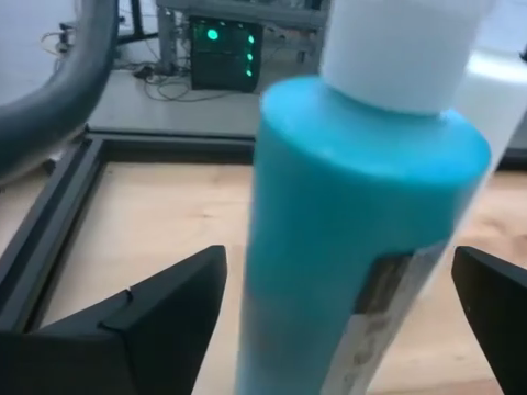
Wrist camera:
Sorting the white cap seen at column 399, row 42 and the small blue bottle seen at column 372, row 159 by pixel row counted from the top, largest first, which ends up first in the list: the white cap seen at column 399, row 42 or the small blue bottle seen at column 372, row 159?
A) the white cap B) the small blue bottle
B) the small blue bottle
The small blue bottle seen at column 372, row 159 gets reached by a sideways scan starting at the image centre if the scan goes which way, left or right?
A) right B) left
A) right
